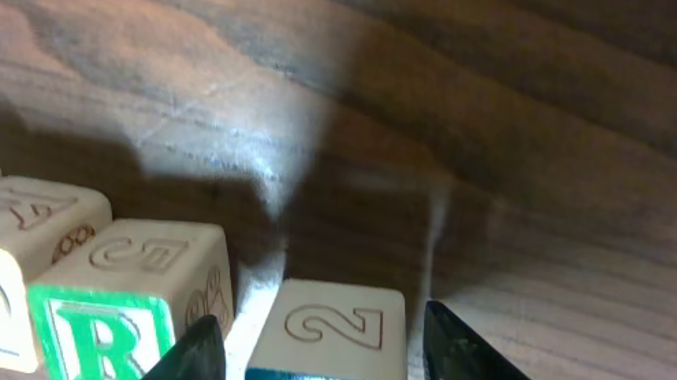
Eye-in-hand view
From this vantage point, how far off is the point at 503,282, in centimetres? Roughly 10.2 cm
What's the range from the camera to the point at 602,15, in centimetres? Roughly 8.1 cm
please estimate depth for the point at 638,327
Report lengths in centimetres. Roughly 10.2 cm
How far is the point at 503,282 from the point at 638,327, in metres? Roughly 0.031 m
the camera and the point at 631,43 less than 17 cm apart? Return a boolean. True
